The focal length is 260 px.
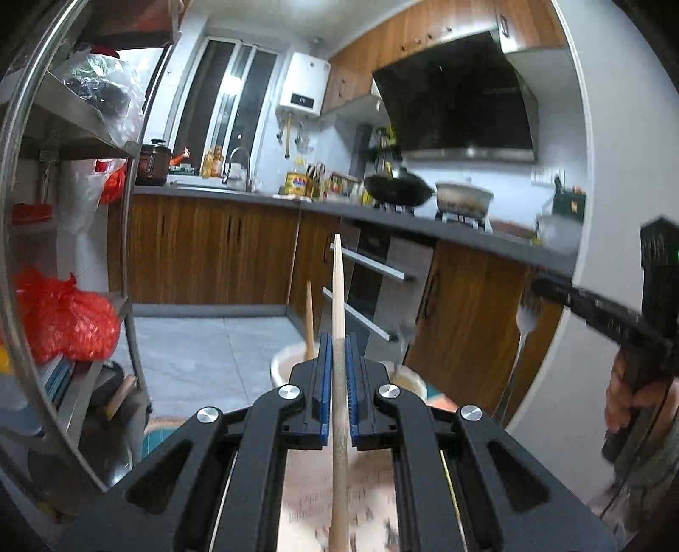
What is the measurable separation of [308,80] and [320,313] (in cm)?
178.6

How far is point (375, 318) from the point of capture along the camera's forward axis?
3.130 feet

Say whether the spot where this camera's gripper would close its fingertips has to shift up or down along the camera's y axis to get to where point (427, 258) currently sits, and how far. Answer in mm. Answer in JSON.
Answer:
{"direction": "up", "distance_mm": 95}

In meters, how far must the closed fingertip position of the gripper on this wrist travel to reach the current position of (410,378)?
0.18

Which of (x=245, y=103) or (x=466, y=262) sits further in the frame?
(x=245, y=103)

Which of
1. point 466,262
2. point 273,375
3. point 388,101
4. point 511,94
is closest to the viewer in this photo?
point 273,375

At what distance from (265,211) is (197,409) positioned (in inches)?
44.44

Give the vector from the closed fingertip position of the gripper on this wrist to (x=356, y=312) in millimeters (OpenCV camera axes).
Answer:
(76, 93, 866)

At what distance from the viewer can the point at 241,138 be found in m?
1.83

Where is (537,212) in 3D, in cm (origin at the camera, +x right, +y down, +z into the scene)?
(86.4, -28.4, 85.6)

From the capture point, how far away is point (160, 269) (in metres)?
1.26

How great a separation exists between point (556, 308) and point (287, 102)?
205.1 centimetres

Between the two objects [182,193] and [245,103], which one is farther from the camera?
[245,103]

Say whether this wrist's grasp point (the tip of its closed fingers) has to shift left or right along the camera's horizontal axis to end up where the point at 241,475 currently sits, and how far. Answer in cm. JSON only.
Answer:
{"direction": "left", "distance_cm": 2.2}

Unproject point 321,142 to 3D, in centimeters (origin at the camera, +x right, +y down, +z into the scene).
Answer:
(-12.8, -112.4, 194.2)

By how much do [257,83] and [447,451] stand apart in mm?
2494

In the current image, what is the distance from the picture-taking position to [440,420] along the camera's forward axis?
0.07 meters

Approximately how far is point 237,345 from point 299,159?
1399 millimetres

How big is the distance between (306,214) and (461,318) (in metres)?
1.13

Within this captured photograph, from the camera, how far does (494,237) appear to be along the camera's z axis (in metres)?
0.53

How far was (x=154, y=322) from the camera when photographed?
1.26 meters

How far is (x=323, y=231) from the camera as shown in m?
1.33

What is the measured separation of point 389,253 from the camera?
2.940ft

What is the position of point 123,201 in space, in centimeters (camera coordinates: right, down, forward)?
(-57.3, -20.8, 50.7)

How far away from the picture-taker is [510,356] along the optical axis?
1.638 feet

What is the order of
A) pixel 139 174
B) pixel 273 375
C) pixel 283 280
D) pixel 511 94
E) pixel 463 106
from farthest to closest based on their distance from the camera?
1. pixel 283 280
2. pixel 139 174
3. pixel 463 106
4. pixel 511 94
5. pixel 273 375

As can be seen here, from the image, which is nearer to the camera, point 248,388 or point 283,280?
point 248,388
